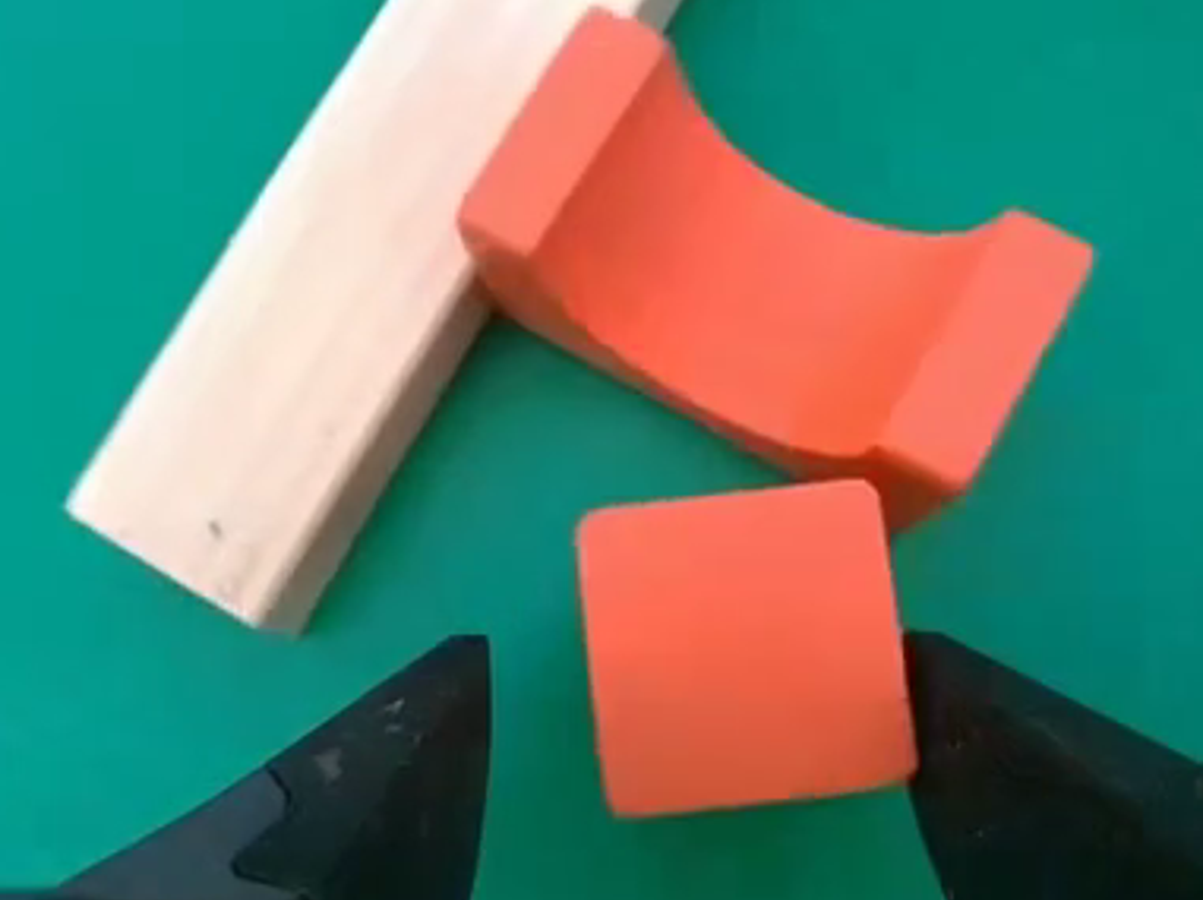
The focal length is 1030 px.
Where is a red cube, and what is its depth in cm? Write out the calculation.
Pixel: (743, 642)
Endpoints: (589, 667), (903, 629)
Size in pixels = √((903 - 589)² + (667 - 629)²) = 316 px
Physical size ≈ 3.0 cm
Distance from the camera = focal length · physical size / size in pixels = 1030 · 3.0 / 316 = 9.8 cm
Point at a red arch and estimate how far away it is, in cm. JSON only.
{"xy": [778, 270], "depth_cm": 12.3}
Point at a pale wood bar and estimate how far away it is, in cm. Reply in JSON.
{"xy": [371, 292], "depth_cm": 12.9}
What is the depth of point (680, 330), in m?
0.12
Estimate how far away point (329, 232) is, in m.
0.13
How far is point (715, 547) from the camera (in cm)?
9.9
